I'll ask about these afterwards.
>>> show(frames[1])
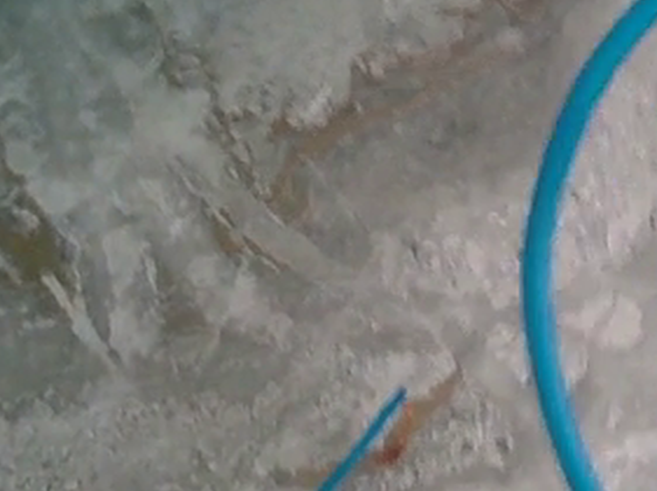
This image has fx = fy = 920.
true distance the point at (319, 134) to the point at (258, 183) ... 1.7 cm
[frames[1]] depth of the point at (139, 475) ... 16.9 cm
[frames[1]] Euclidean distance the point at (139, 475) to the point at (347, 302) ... 4.8 cm
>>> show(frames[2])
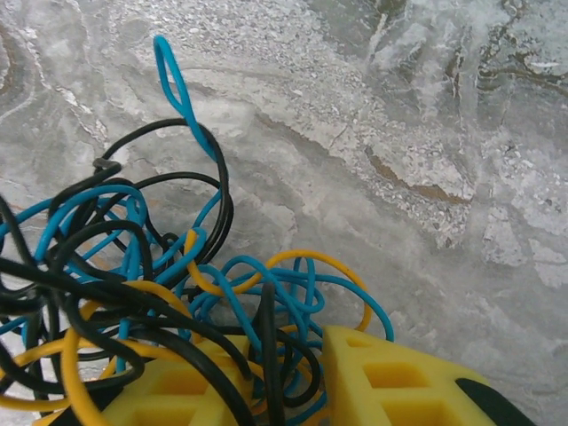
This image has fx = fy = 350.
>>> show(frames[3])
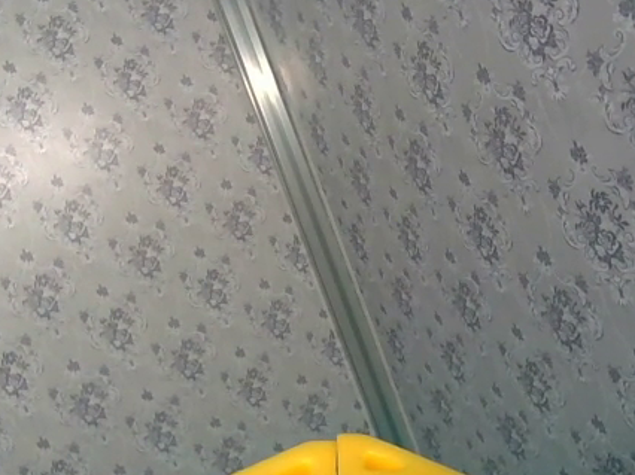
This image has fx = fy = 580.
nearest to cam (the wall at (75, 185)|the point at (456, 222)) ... the point at (456, 222)
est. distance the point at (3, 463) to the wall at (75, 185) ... 30.6 cm
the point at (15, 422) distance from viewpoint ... 61.7 cm
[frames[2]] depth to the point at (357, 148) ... 12.3 cm
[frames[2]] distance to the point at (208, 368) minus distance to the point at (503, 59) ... -7.0 cm
